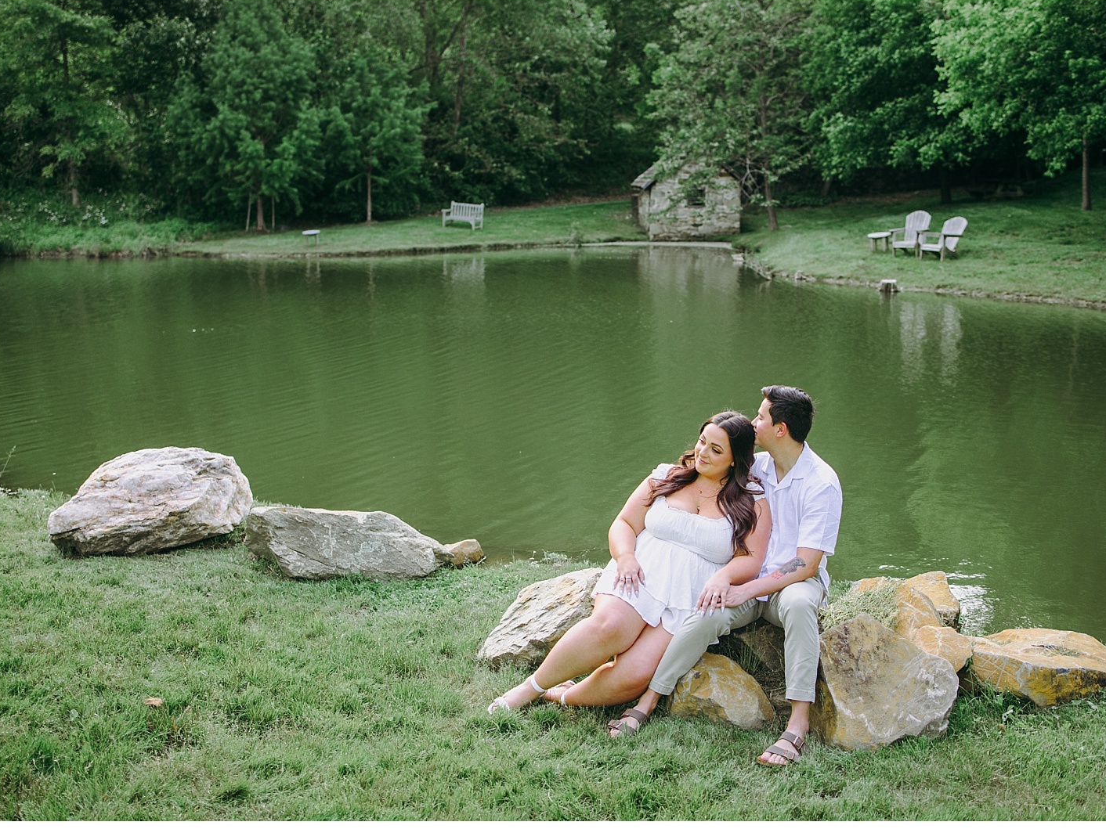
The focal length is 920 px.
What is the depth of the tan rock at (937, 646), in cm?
451.6
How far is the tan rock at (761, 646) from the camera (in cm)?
473.8
